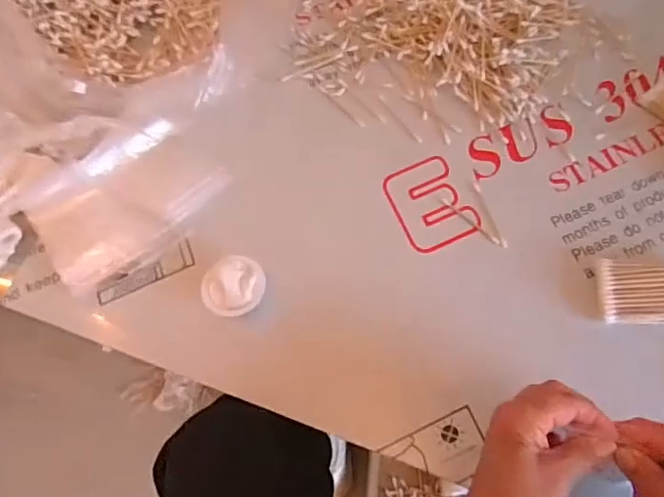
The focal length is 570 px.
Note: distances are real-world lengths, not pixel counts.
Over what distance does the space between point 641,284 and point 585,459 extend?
0.177 m

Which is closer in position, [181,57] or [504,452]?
[504,452]

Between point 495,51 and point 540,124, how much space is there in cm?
8.9

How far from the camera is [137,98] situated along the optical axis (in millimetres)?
623

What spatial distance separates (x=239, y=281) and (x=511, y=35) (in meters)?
0.366

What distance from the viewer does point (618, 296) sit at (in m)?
0.461

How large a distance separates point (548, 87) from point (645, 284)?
0.225 metres

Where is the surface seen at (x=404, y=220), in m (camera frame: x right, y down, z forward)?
(0.070, -0.027, 0.540)

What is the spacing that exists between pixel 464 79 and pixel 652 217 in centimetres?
22.7

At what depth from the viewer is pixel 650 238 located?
1.601 feet

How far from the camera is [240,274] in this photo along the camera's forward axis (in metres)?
0.511

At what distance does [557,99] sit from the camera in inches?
21.73

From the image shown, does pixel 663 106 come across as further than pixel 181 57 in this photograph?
No

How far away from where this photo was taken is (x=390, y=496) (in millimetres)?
854

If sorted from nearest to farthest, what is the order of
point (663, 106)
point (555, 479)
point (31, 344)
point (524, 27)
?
point (555, 479) → point (663, 106) → point (524, 27) → point (31, 344)

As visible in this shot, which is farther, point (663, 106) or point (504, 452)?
point (663, 106)

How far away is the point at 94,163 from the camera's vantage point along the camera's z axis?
0.589 metres

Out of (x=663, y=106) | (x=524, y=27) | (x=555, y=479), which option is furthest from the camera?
(x=524, y=27)

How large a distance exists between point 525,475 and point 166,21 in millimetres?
601

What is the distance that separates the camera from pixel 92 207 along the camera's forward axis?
23.49 inches

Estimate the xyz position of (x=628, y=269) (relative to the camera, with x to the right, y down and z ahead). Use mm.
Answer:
(255, 19, 464)

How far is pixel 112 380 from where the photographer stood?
1174mm

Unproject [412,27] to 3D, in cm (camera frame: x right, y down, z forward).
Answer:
(8.7, -23.8, 60.1)
